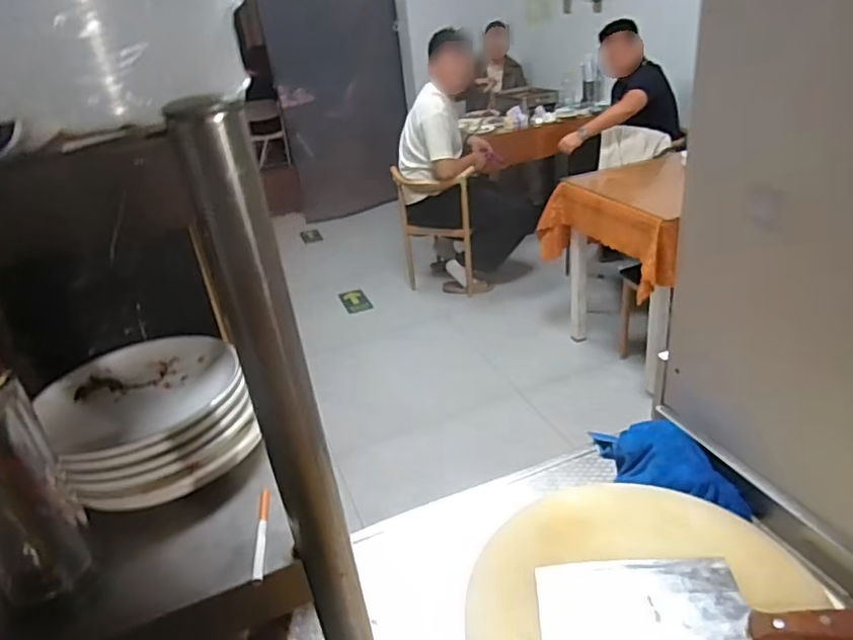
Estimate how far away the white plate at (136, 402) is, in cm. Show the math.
Opposite edges: (43, 427), (235, 354)
Real span ≈ 17.9 cm
Span in pixels = √((235 - 43)² + (427 - 354)²) = 205 px
Focal length ≈ 600 px
Depth = focal length · real span / span in pixels = 600 · 17.9 / 205 = 52.4 cm
